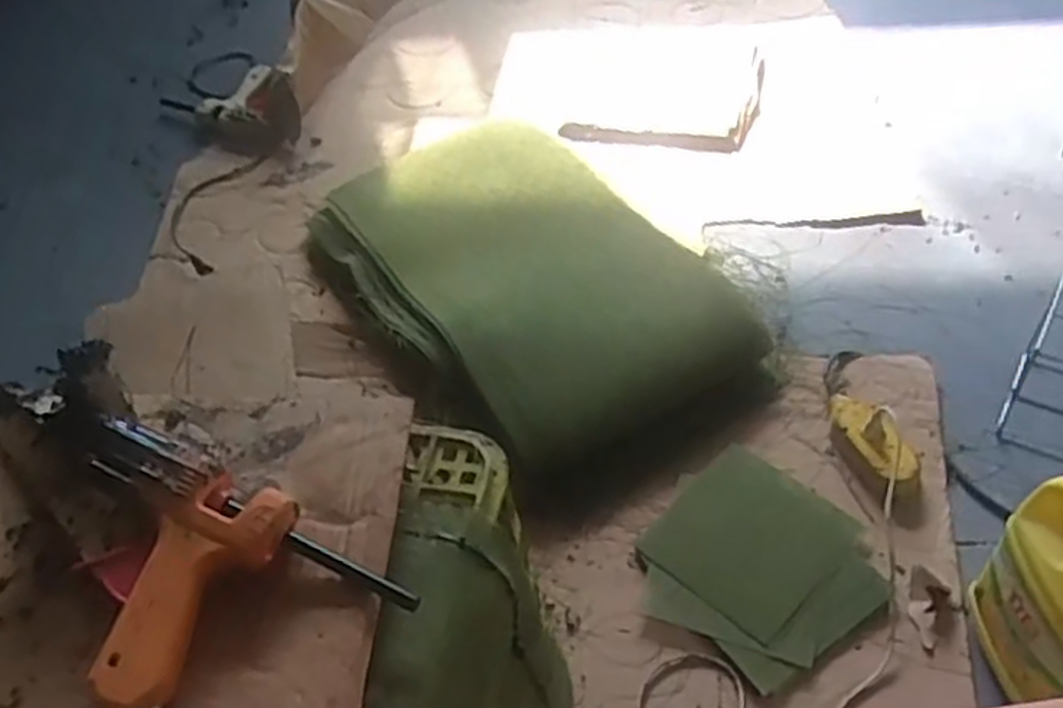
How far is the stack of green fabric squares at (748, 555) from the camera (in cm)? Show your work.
Opposite edges: (696, 474), (885, 617)
Physical span ≈ 24.4 cm
Apparent span = √((885 − 696)² + (617 − 474)²) = 237 px
Focal length ≈ 920 px
Distance = focal length × physical span ÷ apparent span = 920 × 24.4 ÷ 237 = 94.7 cm
